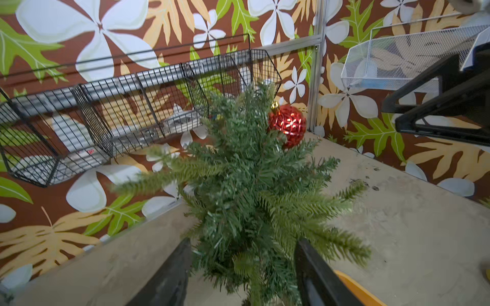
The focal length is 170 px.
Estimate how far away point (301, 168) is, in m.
0.232
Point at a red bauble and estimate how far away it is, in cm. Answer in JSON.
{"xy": [286, 118], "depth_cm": 20.9}
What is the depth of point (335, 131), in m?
0.831
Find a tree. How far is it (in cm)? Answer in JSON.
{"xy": [259, 204], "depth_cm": 22.7}
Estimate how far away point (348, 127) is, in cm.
76.4
